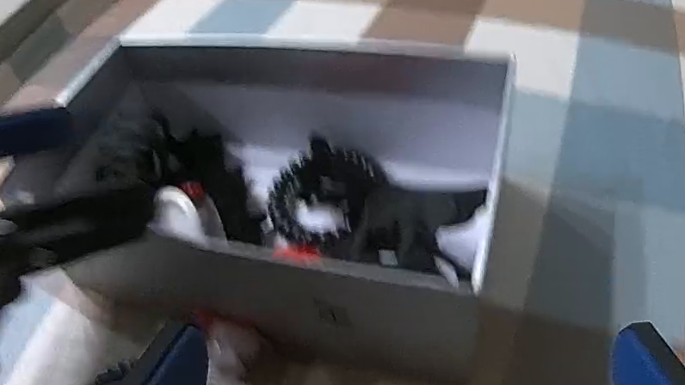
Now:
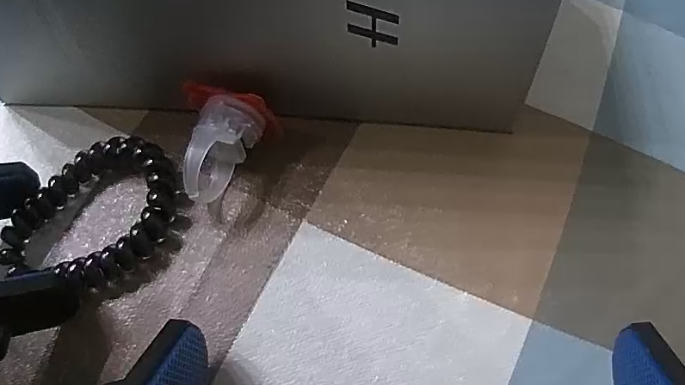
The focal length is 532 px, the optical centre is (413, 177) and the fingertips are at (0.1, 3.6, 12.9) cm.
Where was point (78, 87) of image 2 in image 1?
[123, 288]
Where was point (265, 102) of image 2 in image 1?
[254, 327]
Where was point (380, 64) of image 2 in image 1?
[341, 333]
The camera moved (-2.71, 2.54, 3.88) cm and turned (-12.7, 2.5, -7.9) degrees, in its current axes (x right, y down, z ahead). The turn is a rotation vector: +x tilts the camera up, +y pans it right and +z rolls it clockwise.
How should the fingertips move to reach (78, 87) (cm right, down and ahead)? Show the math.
Match in image 1: (123, 288)
Lens distortion: too large to triangulate
Depth ~ 14.2 cm
Right of the camera ~ -10.6 cm
Down from the camera ~ -2.9 cm
Offset = (right, down, depth) - fingertips = (-10.6, -2.9, 14.2) - (0.1, 3.6, 12.9) = (-10.7, -6.5, 1.3) cm
Would the fingertips close on that exact spot? no
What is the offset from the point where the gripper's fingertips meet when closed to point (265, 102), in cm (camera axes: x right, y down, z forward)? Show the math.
Match in image 1: (254, 327)
Lens distortion: too large to triangulate
Depth ~ 14.6 cm
Right of the camera = (x - centre x) * depth / focal length = (265 - 413) * 14.6 / 532 = -4.1 cm
Down from the camera = (y - centre y) * depth / focal length = (102 - 177) * 14.6 / 532 = -2.1 cm
Offset = (right, down, depth) - fingertips = (-4.1, -2.1, 14.6) - (0.1, 3.6, 12.9) = (-4.2, -5.7, 1.7) cm
Would the fingertips close on that exact spot? no
